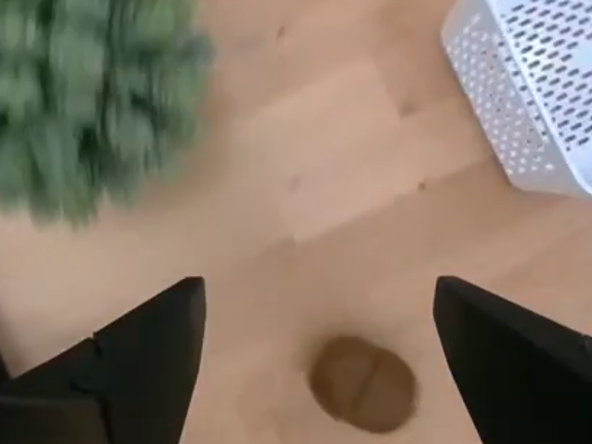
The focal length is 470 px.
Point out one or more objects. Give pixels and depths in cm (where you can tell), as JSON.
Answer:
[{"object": "spiky plant", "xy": [52, 78]}, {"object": "brown fruit", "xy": [365, 386], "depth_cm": 30.9}]

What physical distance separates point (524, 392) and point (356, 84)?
260 millimetres

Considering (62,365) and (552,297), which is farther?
(552,297)

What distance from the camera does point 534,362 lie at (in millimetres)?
72

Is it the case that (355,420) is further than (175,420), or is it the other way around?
(355,420)

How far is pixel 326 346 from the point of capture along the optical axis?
0.31m

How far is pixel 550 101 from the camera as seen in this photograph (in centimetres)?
30.9

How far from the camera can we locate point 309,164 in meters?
0.31

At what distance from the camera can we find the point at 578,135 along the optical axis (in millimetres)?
310

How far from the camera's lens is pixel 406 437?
1.019 ft

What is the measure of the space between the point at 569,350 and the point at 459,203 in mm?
252

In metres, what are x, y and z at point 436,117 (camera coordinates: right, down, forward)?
(0.092, -0.068, 0.309)

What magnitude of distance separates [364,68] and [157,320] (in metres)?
0.26

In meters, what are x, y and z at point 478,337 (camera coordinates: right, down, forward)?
(0.034, 0.021, 0.087)

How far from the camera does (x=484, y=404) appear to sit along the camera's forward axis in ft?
0.29

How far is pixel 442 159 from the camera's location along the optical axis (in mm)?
310

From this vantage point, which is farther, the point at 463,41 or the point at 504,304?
the point at 463,41

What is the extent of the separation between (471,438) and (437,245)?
0.13m
